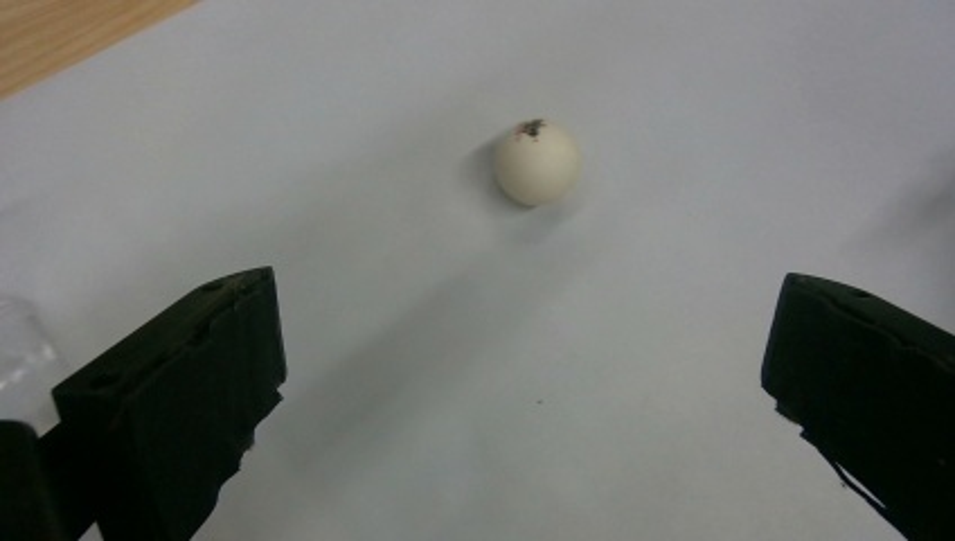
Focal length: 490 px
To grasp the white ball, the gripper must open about 38 millimetres.
